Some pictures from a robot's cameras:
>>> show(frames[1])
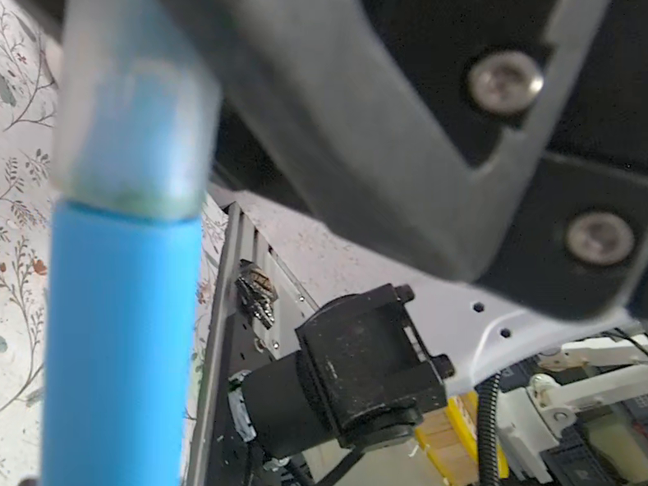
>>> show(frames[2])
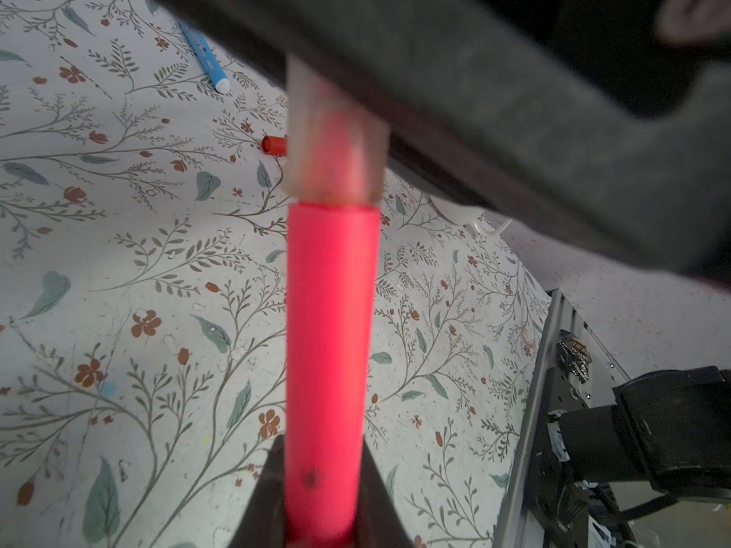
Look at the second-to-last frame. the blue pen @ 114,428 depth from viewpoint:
4.9 cm
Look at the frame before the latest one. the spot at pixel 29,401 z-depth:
27.1 cm
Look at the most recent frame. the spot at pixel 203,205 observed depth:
23.6 cm
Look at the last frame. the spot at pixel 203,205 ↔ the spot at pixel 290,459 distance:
22.7 cm
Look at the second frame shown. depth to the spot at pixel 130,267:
18.2 cm
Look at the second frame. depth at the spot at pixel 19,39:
19.8 cm
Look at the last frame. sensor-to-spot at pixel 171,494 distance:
14.9 cm
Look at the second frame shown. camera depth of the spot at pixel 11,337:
13.3 cm
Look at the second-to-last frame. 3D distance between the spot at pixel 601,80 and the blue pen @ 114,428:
8.3 cm
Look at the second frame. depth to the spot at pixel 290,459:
6.1 cm
